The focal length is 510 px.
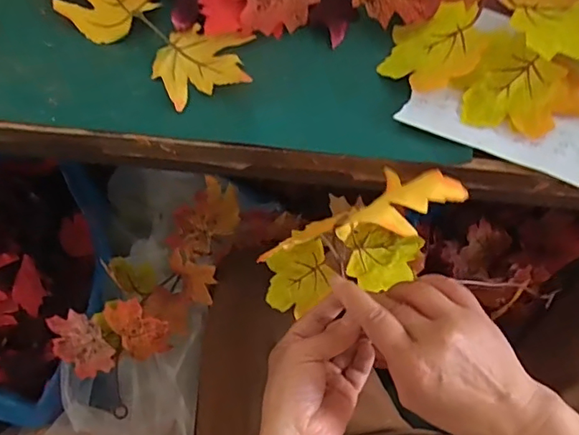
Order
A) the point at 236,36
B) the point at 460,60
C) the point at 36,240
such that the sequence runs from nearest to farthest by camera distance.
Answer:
the point at 460,60, the point at 236,36, the point at 36,240

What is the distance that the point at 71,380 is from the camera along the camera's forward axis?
66.9cm

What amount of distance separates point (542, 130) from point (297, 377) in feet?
0.850

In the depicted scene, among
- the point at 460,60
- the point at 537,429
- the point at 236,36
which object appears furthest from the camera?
the point at 236,36

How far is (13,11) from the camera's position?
0.495 m

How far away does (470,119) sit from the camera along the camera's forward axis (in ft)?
1.311

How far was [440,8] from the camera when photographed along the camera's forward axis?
44.3 centimetres

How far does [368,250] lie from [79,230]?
27.45 inches

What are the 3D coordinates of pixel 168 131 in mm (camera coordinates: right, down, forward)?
(-97, -68, 427)

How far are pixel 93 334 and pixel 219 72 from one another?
0.387 metres

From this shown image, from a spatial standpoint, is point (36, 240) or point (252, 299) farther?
point (36, 240)

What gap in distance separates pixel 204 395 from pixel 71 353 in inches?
8.15

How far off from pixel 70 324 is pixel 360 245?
0.391 m

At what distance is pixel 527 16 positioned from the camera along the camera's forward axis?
0.390m

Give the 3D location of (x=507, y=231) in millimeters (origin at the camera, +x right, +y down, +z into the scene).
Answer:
(391, 27, 911)

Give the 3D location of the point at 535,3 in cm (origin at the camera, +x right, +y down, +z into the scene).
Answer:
(18.8, -16.1, 40.4)

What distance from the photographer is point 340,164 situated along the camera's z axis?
0.418 metres

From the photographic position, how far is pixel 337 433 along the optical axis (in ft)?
1.172

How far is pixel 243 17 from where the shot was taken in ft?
1.478

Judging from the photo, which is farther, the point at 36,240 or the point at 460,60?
the point at 36,240

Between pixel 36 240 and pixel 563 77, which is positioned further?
pixel 36 240

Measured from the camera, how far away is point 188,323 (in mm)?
655

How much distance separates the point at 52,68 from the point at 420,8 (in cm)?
31.6
